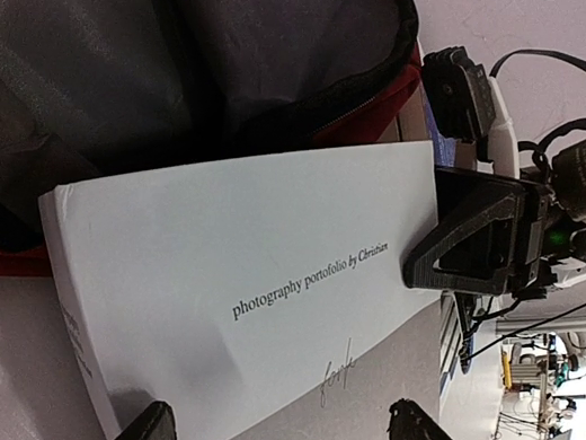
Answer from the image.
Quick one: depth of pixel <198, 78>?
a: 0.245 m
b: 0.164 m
b
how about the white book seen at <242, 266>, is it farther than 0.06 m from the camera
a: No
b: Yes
b
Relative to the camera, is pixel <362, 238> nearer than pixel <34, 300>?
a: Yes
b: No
b
